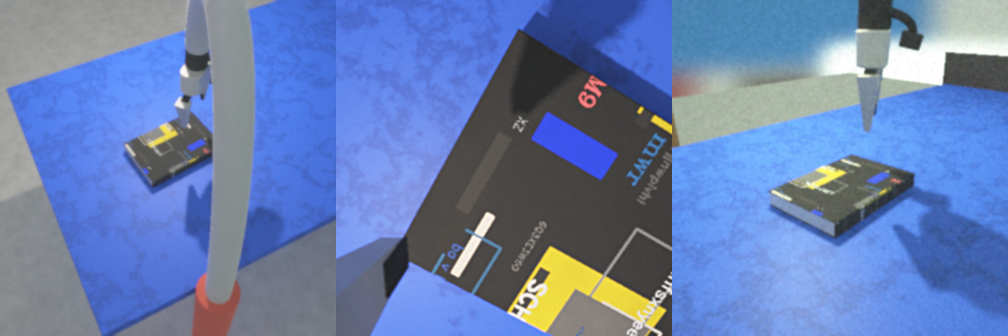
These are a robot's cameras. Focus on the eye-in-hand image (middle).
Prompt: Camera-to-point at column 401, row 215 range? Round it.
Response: 0.25 m.

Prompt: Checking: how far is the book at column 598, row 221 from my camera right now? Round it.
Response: 0.22 m.

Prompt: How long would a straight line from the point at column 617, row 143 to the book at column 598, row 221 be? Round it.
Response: 0.05 m.

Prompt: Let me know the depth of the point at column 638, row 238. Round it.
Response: 0.22 m.

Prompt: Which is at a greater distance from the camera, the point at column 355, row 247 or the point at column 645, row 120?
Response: The point at column 355, row 247.

